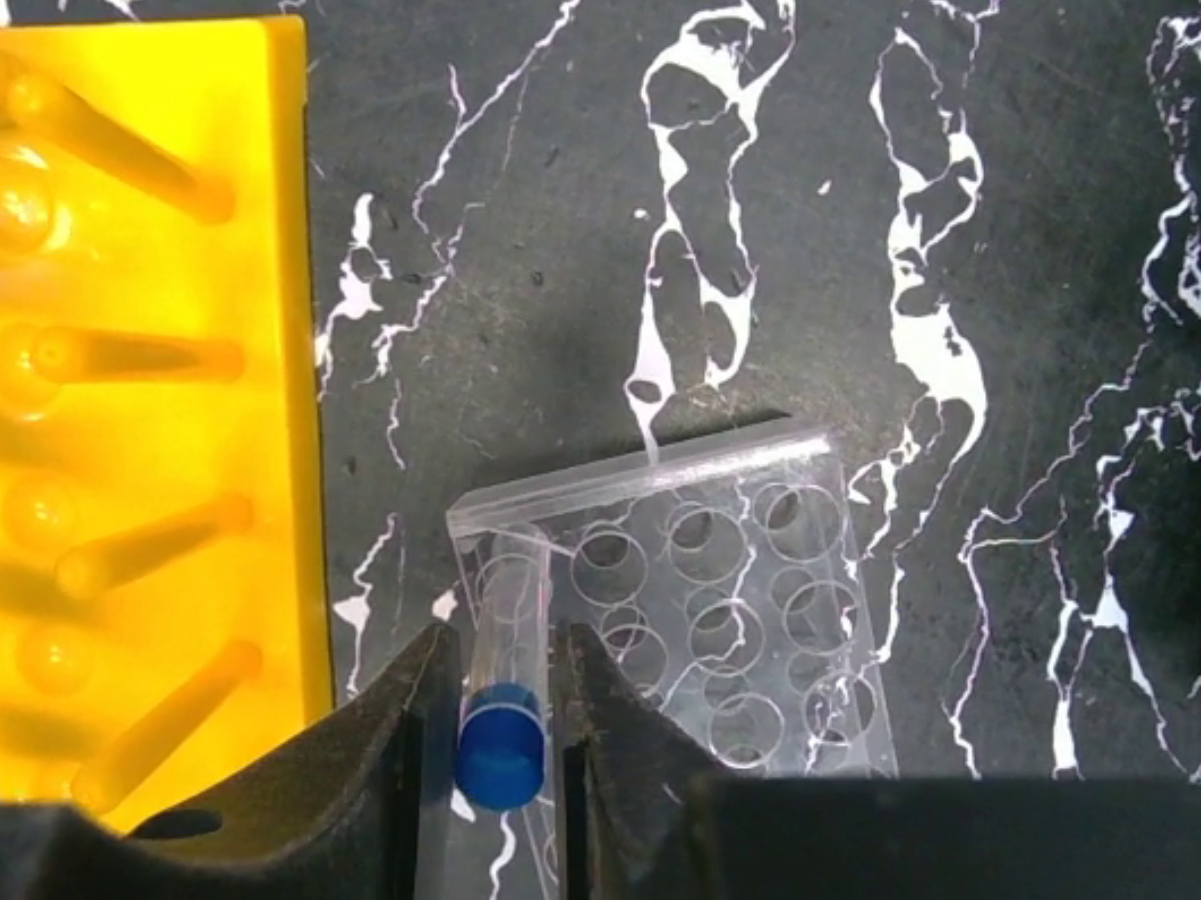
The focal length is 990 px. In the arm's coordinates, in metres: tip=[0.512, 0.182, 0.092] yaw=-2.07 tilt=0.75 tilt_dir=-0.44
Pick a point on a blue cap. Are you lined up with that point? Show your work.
Blue cap: at (499, 737)
Spot straight below the gripper: (527, 571)
Gap right in the picture ≈ 0.002 m
Gap up in the picture ≈ -0.007 m
Picture right, in the arm's axes = (cos(yaw), sin(yaw)) = (cos(-2.07), sin(-2.07)) = (-0.479, -0.878)
Picture up, in the arm's axes = (-sin(yaw), cos(yaw)) = (0.878, -0.479)
Move = gap right × picture right + gap up × picture up = 0.002 × (-0.479, -0.878) + (-0.007) × (0.878, -0.479) = (-0.007, 0.002) m
Target = tip + move = (0.512, 0.182) + (-0.007, 0.002) = (0.505, 0.184) m
Distance to move = √((-0.007)² + 0.002²) = 0.007 m
Lined up (within 0.02 m)? 0.007 < 0.02, so yes
